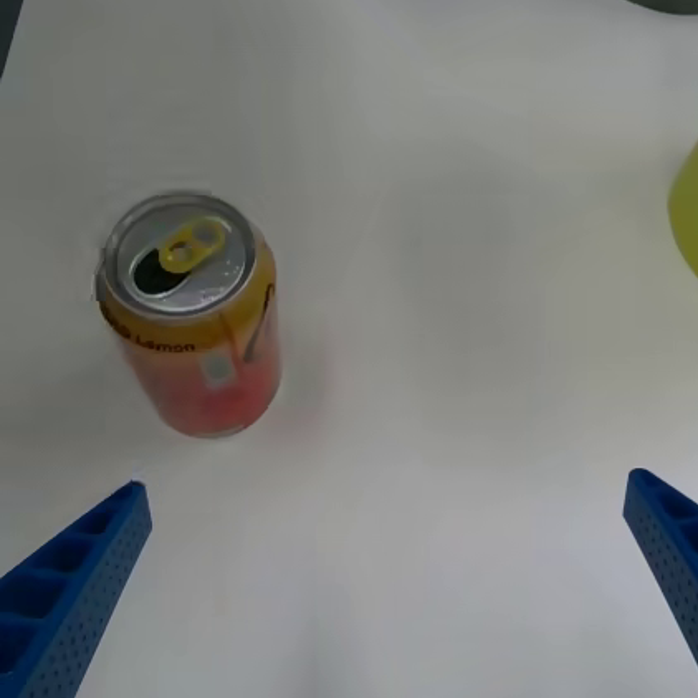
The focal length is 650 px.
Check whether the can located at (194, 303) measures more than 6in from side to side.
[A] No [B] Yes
A
